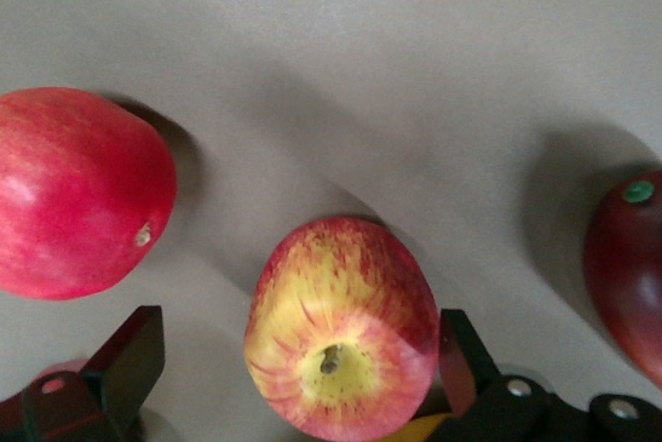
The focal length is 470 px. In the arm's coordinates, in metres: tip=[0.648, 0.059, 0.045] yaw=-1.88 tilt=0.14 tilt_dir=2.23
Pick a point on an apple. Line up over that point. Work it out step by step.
Apple: pixel (343, 327)
Spot straight below the gripper: (301, 334)
Offset right in the image ≈ 0.015 m
Offset up in the image ≈ 0.012 m
Image right, in the arm's axes = (cos(yaw), sin(yaw)) = (cos(-1.88), sin(-1.88)) = (-0.304, -0.953)
Image up, in the arm's axes = (-sin(yaw), cos(yaw)) = (0.953, -0.304)
Move = offset right × image right + offset up × image up = 0.015 × (-0.304, -0.953) + 0.012 × (0.953, -0.304) = (0.007, -0.018) m
New position = tip + move = (0.648, 0.059) + (0.007, -0.018) = (0.655, 0.041) m
Distance to move = √(0.007² + (-0.018)²) = 0.019 m
Lined up before moving (within 0.02 m)? 0.019 < 0.02, so yes
